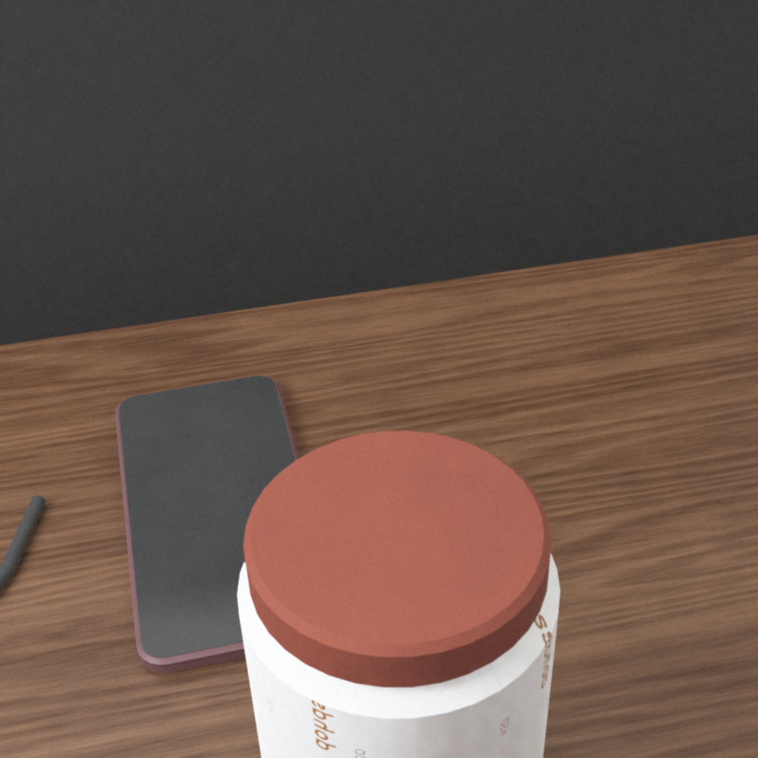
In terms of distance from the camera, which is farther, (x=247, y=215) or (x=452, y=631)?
(x=247, y=215)

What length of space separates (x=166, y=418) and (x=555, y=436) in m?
0.18

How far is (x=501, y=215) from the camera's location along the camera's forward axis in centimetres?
89.1

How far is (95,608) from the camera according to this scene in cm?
45.8

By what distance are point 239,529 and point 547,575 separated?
22.0 centimetres

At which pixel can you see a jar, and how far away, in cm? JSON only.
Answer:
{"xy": [399, 603], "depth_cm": 26.7}

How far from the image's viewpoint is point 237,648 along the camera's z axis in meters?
0.43

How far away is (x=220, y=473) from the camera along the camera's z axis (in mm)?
504

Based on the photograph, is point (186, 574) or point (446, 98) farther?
point (446, 98)

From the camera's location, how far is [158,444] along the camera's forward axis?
0.52 m

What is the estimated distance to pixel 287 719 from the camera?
285mm

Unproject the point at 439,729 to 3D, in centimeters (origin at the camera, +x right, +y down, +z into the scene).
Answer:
(1.4, 8.1, 27.1)

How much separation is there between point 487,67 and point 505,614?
61.3cm

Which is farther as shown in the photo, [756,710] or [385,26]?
[385,26]

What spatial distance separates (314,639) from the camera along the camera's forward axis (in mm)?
262

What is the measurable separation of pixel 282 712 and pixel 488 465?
8.0 centimetres

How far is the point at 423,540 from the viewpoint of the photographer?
0.28 m

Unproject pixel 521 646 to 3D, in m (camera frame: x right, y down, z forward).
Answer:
(0.034, 0.064, 0.277)
